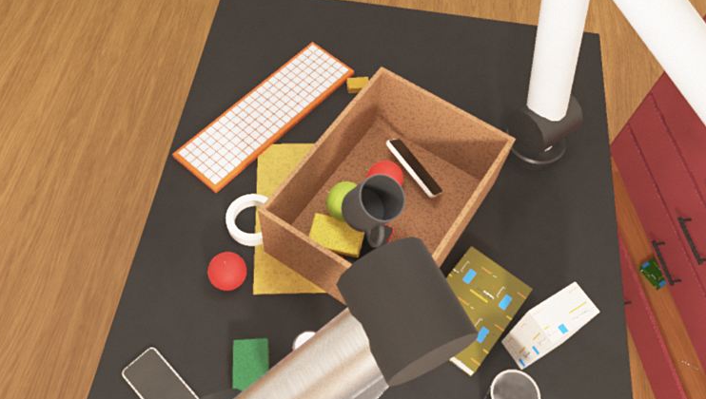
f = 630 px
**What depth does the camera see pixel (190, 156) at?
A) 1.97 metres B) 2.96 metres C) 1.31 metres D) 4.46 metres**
C

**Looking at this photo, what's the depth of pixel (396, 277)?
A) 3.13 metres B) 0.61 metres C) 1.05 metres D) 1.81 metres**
B

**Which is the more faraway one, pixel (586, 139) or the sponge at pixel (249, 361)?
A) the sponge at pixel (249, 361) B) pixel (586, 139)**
B

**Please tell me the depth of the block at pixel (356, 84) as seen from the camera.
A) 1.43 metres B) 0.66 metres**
A

